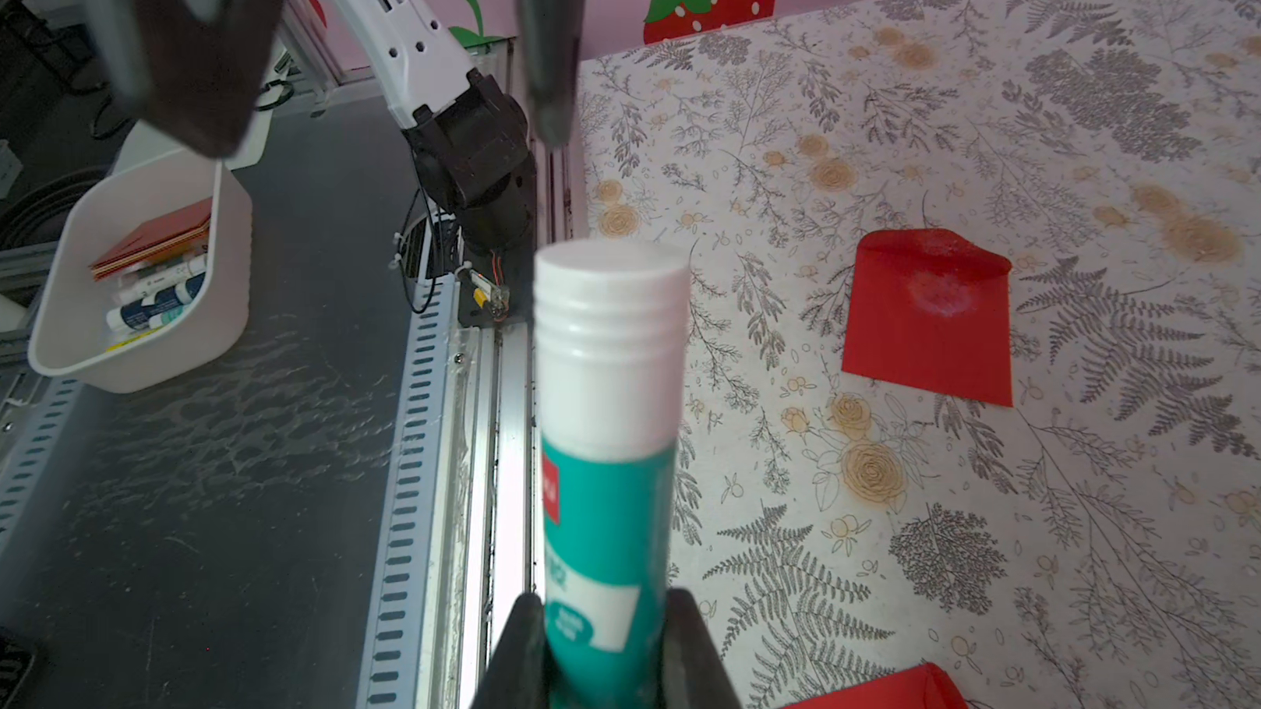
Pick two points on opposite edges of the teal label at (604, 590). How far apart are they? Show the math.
Physical span ≈ 1.7 cm
Edge pixels: (546, 589), (664, 592)
Span in the image = √((664 − 546)² + (592 − 589)²) = 118 px
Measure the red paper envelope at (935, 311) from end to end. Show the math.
Physical span ≈ 11.1 cm
Edge pixels: (926, 389), (946, 230)
Span in the image = √((946 − 926)² + (389 − 230)²) = 160 px
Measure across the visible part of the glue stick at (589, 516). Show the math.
Physical span ≈ 1.7 cm
Edge pixels: (544, 516), (669, 516)
Span in the image = 669 − 544 = 125 px
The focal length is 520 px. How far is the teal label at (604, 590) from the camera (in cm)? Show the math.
Depth = focal length × physical span / span in the image = 520 × 1.7 / 118 = 7.5 cm
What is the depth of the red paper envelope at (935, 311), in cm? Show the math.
Depth = focal length × physical span / span in the image = 520 × 11.1 / 160 = 36.1 cm
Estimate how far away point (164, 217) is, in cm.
53.5
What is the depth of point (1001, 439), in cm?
33.9
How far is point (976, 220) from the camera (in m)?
0.424
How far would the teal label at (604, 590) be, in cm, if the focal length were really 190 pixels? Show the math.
Depth = focal length × physical span / span in the image = 190 × 1.7 / 118 = 2.7 cm
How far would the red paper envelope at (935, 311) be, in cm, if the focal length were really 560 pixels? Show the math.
Depth = focal length × physical span / span in the image = 560 × 11.1 / 160 = 38.9 cm
